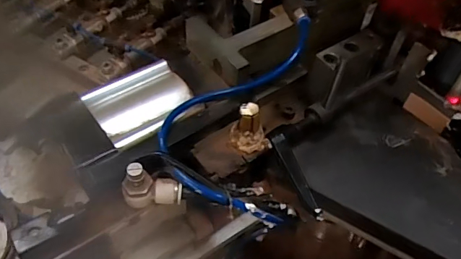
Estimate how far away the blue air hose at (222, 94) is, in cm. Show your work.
Opposite edges: (303, 15), (272, 223)
Actual size ≈ 17.3 cm
Size in pixels = √((303 − 272)² + (223 − 15)²) = 210 px
Focal length ≈ 430 px
Distance = focal length × actual size ÷ size in pixels = 430 × 17.3 ÷ 210 = 35.4 cm
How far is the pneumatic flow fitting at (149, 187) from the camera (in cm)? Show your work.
Opposite edges: (121, 185), (181, 185)
Actual size ≈ 4.3 cm
Size in pixels = 181 − 121 = 60 px
Distance = focal length × actual size ÷ size in pixels = 430 × 4.3 ÷ 60 = 30.8 cm
